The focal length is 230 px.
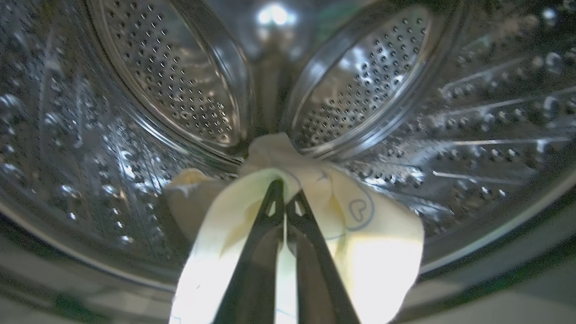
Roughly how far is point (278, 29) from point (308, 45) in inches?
1.82

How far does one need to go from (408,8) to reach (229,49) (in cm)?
23.5

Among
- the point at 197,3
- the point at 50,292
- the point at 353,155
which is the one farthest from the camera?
the point at 353,155

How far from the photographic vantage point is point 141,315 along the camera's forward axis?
0.15 metres

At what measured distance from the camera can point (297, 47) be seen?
0.30 metres

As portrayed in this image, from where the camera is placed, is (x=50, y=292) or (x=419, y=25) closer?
(x=50, y=292)

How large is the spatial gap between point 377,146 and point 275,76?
0.19 m

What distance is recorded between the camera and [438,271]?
0.15 m

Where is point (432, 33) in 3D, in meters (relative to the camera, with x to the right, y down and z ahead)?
(0.186, -0.166, 0.288)

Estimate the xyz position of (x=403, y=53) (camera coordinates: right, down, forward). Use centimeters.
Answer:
(16.0, -15.0, 31.3)

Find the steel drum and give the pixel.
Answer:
(174, 83)

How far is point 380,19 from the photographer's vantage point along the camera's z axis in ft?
0.95

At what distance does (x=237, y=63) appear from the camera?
1.027 ft

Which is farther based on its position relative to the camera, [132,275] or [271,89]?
[271,89]

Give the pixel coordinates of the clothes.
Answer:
[378, 245]

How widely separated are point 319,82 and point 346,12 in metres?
0.10

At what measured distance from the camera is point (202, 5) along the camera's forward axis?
0.26 metres

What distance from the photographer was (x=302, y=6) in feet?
0.89

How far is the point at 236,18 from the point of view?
27.4 cm
